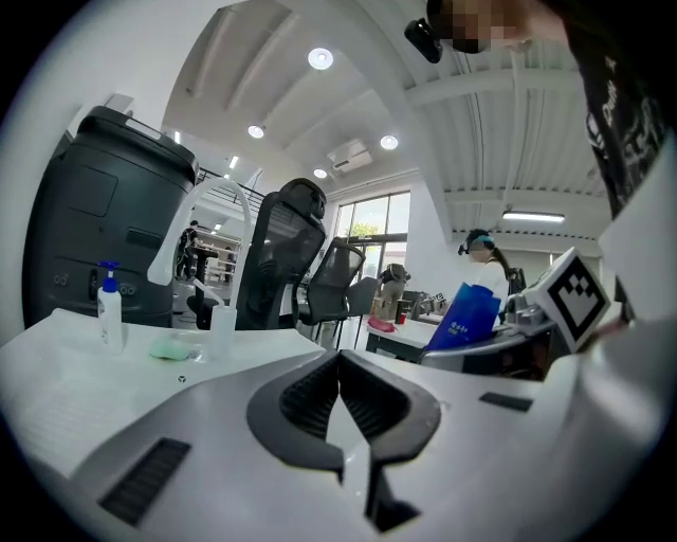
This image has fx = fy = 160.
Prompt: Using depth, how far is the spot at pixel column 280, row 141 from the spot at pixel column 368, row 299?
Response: 577 cm.

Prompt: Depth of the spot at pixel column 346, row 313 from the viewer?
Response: 137 cm.

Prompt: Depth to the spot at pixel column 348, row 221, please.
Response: 653 cm.

